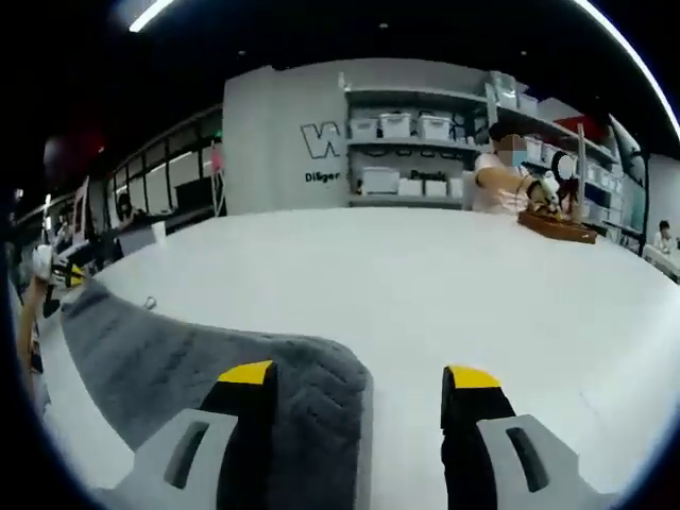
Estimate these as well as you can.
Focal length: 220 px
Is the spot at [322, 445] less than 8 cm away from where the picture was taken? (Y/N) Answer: N
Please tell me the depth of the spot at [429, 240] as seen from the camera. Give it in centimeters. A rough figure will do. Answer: 52 cm or so.
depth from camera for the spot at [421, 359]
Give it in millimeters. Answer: That's 183 mm.
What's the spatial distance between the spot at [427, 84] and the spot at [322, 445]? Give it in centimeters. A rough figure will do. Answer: approx 320 cm
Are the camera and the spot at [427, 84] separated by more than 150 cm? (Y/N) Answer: Y
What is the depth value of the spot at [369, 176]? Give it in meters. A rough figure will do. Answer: 2.20 m or so.
